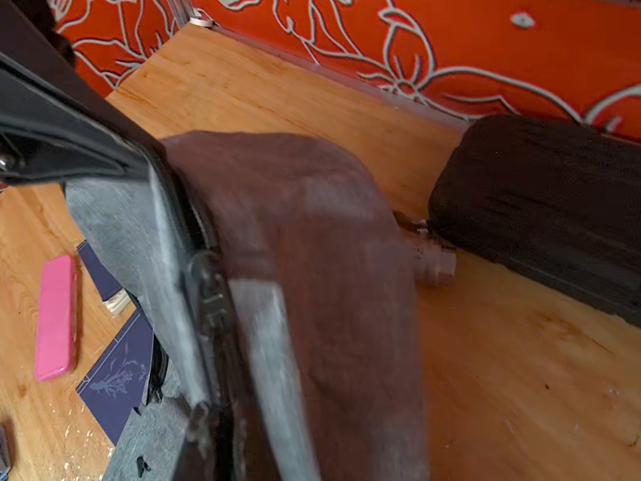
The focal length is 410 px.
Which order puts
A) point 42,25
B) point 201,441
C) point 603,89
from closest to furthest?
point 201,441 < point 42,25 < point 603,89

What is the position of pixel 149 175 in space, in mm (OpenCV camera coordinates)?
(-64, -23, 142)

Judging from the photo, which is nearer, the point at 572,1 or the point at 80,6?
the point at 572,1

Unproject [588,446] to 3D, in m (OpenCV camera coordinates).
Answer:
(0.203, 0.148, 0.403)

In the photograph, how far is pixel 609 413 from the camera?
1.352 feet

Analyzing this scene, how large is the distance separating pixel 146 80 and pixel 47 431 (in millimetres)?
561

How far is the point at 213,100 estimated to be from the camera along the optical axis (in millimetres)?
647

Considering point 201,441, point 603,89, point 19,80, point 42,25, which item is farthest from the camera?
point 603,89

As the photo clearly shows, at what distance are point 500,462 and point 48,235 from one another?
24.15 inches

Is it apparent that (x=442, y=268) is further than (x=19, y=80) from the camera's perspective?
Yes

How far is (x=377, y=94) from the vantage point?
2.020 feet

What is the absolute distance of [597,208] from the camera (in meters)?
0.414

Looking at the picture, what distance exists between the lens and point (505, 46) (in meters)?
0.474

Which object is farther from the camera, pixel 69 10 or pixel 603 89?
pixel 69 10

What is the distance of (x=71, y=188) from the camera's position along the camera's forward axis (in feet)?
0.518

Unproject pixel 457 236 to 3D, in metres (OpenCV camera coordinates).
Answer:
(0.131, -0.008, 0.457)

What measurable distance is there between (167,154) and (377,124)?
0.466 meters

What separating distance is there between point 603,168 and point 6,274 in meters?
0.743

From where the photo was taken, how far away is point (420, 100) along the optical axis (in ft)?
1.965

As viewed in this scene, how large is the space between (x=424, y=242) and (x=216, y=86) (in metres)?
0.430

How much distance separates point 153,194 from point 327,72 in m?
0.568

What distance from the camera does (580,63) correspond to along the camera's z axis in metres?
0.446

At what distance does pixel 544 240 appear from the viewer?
16.10 inches
